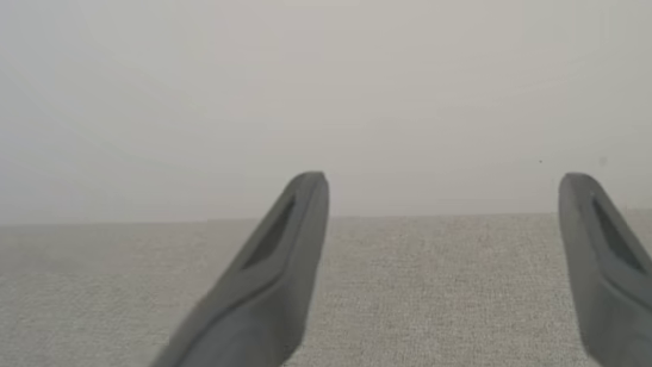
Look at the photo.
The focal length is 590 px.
Input: At what distance from the camera does the surface at (x=61, y=37) appear? Give it in inches. Answer in JSON.
Output: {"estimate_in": 22.8}
Input: Estimate depth: the surface at (x=333, y=318). Give it in inches. Answer in JSON.
Output: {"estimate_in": 13.8}
Input: What's the additional depth of the surface at (x=88, y=58) compared with the surface at (x=501, y=5)? Give it in inches. Answer in JSON.
Output: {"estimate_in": 3.6}
Input: Determine the distance from the surface at (x=501, y=5) to the surface at (x=61, y=37). Give it in inches. Answer in JSON.
Output: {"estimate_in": 16.1}
Input: Along the viewing direction, how far away is the surface at (x=126, y=330)? Give it in inches. Answer in JSON.
Output: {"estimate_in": 14.8}
Input: Estimate, in the real 3D scene, the distance from the surface at (x=88, y=58) to the surface at (x=126, y=330). Give it in inches. Answer in JSON.
Output: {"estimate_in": 12.2}
Input: Let me know the depth of the surface at (x=378, y=250). Give it in inches. Answer in JSON.
Output: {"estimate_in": 15.6}
Input: Using depth, how far is the surface at (x=378, y=250) from the surface at (x=333, y=318)? Give it in inches. Answer in JSON.
Output: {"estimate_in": 2.5}
